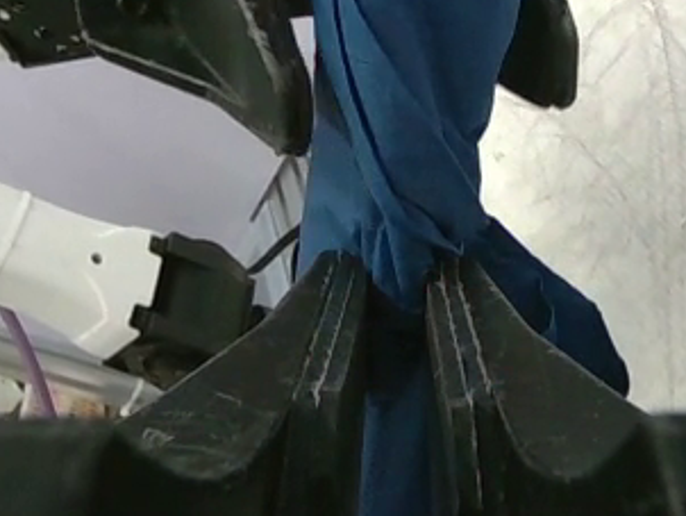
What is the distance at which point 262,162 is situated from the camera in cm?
85.6

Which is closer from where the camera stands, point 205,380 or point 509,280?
point 205,380

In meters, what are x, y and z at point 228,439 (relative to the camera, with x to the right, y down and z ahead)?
(-0.009, 0.014, 0.075)

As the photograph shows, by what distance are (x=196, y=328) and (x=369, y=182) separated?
0.43m

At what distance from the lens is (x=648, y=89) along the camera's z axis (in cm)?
41.8

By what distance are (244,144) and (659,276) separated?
20.89 inches

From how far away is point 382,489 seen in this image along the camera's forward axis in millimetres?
151

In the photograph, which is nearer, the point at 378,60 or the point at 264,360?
the point at 264,360

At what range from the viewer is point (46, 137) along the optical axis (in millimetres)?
795

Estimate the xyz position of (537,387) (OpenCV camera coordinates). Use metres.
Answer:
(0.019, 0.012, 0.087)

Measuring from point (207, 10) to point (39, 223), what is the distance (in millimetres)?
387

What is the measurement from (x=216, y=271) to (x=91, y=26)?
405mm

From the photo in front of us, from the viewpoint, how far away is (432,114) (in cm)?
12.3

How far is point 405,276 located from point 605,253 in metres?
0.30

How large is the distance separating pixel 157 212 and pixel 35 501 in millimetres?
844

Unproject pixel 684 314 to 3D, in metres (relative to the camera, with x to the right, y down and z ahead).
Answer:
(0.137, 0.023, 0.356)

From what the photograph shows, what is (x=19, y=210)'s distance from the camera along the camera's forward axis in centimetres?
50.0

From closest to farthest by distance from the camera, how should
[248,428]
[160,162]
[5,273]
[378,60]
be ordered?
[248,428], [378,60], [5,273], [160,162]

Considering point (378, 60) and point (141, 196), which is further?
point (141, 196)

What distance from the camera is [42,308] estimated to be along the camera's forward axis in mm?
516

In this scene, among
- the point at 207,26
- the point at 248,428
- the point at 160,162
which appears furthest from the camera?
the point at 160,162

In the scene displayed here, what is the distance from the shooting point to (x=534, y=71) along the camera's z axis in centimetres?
15.2

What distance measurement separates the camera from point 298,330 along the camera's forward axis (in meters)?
0.10
